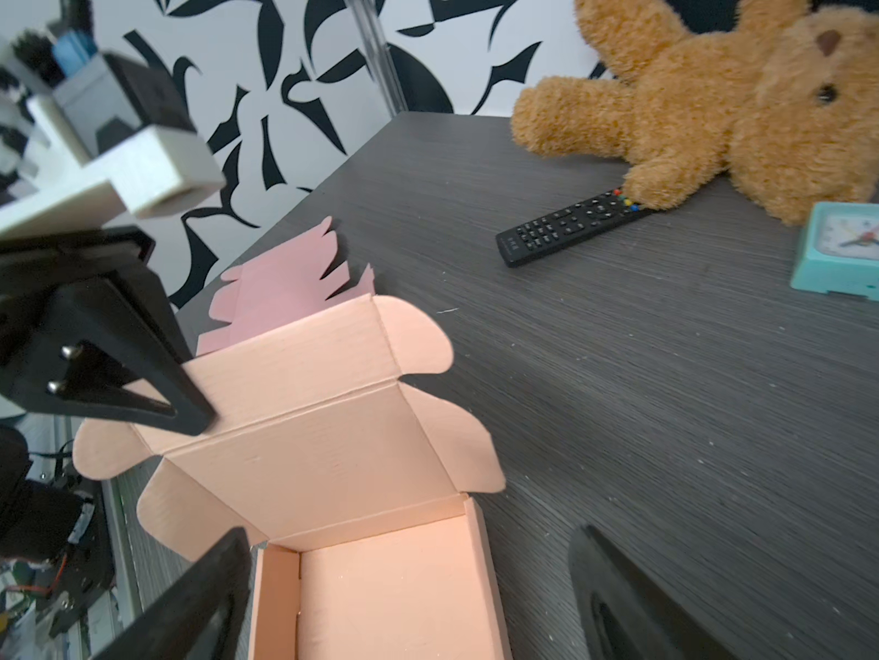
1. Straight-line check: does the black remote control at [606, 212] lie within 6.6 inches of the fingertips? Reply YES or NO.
NO.
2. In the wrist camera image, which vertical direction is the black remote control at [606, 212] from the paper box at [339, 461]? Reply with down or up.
Up.
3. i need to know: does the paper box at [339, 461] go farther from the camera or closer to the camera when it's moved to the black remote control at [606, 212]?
Farther.
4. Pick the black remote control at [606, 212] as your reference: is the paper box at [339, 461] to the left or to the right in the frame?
Left.
